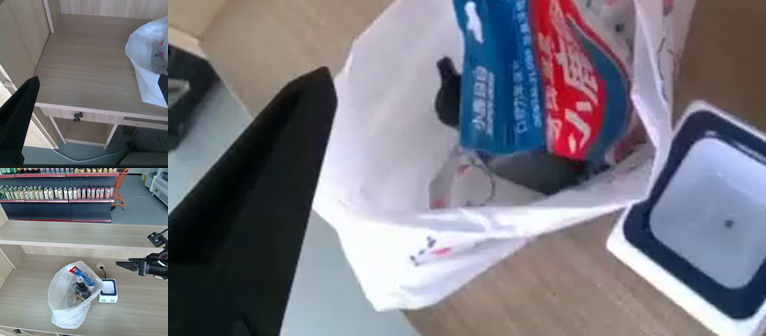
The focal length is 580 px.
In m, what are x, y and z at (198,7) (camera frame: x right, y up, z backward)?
(-0.316, 0.191, -0.686)

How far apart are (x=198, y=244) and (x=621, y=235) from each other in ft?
0.978

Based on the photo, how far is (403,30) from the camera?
18.83 inches

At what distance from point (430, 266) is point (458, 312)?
0.230 feet

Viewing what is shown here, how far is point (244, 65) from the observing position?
0.647 meters

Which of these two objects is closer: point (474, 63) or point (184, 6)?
point (474, 63)

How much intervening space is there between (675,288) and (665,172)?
6.8 centimetres

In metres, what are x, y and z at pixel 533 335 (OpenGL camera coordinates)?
(0.047, -0.114, -0.403)

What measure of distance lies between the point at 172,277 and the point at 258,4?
654 mm

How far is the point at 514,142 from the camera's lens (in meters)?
0.304

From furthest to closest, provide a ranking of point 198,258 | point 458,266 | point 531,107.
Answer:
point 458,266
point 531,107
point 198,258

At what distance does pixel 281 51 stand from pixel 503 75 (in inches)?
15.16

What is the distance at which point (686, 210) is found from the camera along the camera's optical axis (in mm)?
335

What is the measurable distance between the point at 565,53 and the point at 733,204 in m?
0.133

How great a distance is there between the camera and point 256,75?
630 millimetres

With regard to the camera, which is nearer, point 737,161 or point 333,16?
point 737,161

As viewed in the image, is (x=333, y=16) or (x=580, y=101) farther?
(x=333, y=16)

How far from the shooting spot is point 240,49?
65.7 cm

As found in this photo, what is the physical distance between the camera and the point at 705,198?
0.333 meters

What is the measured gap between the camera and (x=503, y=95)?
0.310 m

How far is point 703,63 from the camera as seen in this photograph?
387 mm

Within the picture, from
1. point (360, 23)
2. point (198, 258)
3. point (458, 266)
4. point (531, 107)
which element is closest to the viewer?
point (198, 258)

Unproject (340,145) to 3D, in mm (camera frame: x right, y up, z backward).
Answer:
(-98, 18, -459)
